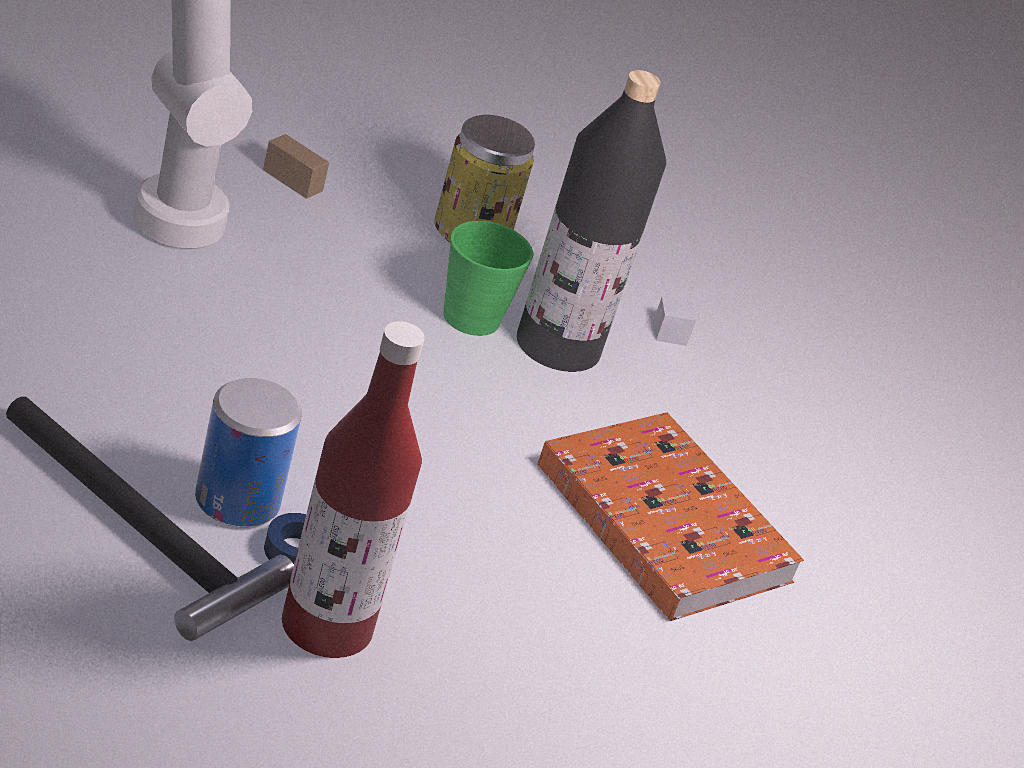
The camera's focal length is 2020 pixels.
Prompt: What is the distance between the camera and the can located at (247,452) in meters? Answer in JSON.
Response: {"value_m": 1.65}

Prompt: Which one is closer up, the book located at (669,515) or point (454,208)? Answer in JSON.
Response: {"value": "book located at (669,515)"}

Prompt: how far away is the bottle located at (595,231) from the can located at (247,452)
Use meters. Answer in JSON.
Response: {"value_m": 0.43}

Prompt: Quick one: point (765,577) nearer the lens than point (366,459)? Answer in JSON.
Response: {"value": false}

